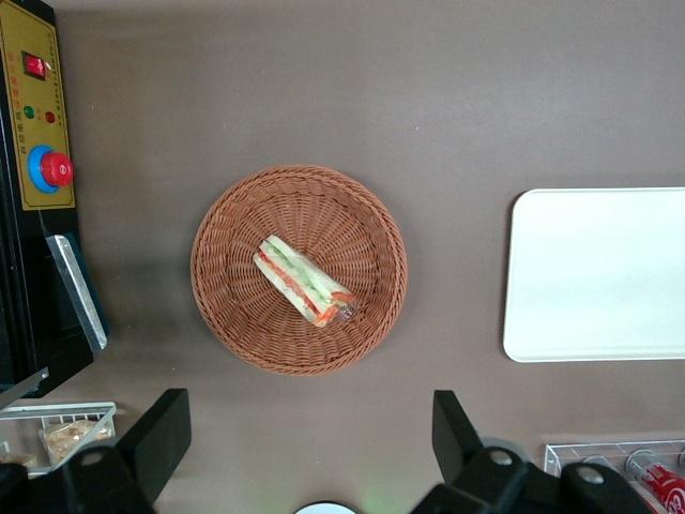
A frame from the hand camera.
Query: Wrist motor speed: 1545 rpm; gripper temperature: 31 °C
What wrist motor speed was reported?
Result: The wrist motor speed was 1545 rpm.
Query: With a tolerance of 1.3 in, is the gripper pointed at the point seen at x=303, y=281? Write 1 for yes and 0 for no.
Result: 0
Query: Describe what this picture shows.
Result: A wrapped sandwich sits in a round wicker basket on a grey surface, with a white tray to the right, a black machine with a yellow control panel to the left, and dark gripper fingers at the bottom.
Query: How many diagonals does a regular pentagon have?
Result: A regular pentagon has five diagonals.
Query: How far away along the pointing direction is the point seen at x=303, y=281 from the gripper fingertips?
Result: 14.2 in
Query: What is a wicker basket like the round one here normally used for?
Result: It is normally used for holding or serving food such as bread.
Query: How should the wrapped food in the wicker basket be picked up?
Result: Gently, without squeezing it
